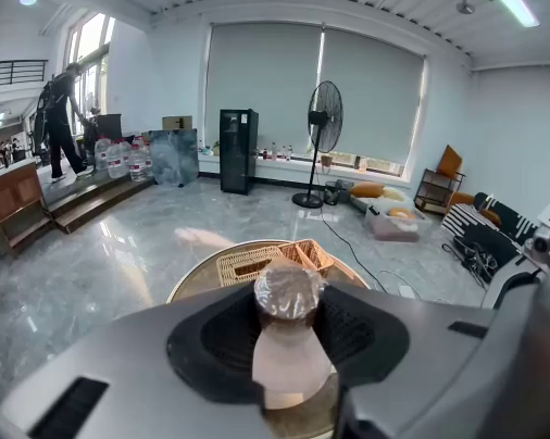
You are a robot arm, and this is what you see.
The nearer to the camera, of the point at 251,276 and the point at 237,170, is the point at 251,276.
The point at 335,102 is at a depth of 6.5 feet.
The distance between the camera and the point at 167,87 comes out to 6.4 feet.
